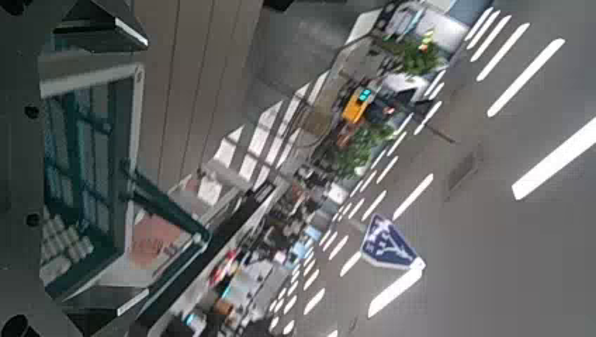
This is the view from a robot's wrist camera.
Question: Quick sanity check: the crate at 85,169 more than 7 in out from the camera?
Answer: Yep.

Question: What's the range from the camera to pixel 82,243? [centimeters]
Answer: 38.4 cm from the camera.

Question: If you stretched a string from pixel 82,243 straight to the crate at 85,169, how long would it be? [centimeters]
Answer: That's roughly 11.0 cm.

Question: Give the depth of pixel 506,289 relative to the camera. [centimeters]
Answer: I'd say 219.9 cm.

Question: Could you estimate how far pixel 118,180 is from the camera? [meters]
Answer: I'd estimate 0.329 m.

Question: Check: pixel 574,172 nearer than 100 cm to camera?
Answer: Nope.

